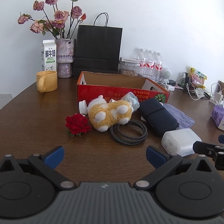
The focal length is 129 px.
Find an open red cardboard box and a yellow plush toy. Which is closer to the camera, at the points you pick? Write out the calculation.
Open red cardboard box: pixel (119, 93), depth ~ 41.1 cm
Yellow plush toy: pixel (110, 114), depth ~ 28.6 cm
Compare the depths: 28.6 < 41.1
Answer: yellow plush toy
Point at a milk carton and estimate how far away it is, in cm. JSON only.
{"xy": [49, 55], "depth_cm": 59.8}
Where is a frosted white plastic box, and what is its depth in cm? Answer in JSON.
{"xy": [181, 142], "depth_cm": 23.6}
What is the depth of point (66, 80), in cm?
69.2
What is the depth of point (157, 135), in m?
0.308
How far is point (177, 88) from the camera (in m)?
0.838
